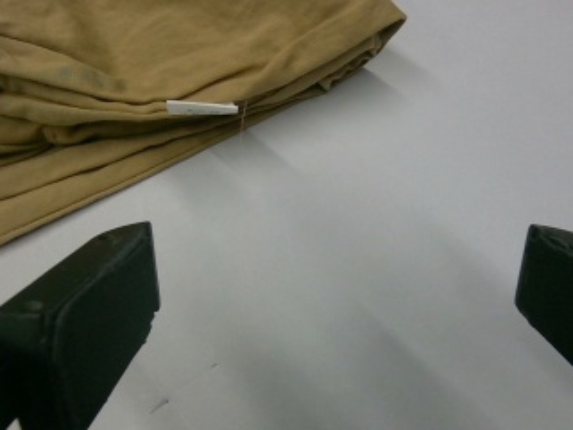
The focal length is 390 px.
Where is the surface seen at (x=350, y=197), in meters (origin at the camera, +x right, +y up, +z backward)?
(0.026, 0.007, -0.157)

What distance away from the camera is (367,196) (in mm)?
157

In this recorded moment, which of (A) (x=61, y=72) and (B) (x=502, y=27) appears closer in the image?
(A) (x=61, y=72)

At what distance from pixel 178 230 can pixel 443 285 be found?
10.0 cm

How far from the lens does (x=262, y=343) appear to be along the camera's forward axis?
5.05 inches

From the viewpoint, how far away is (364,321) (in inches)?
5.15

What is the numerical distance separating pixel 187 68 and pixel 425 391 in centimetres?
16.6

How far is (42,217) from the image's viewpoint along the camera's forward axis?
6.14 inches

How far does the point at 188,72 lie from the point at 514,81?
6.38 inches

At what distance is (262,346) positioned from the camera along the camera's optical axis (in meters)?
0.128

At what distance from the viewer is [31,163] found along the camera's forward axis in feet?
0.558

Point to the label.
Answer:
(201, 108)

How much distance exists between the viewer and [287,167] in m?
0.166

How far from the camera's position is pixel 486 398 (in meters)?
0.116

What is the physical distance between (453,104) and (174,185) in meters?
0.135

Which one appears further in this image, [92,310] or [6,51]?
[6,51]

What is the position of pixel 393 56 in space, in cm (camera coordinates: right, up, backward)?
(5.7, 8.4, -20.4)

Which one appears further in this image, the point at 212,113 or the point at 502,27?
the point at 502,27
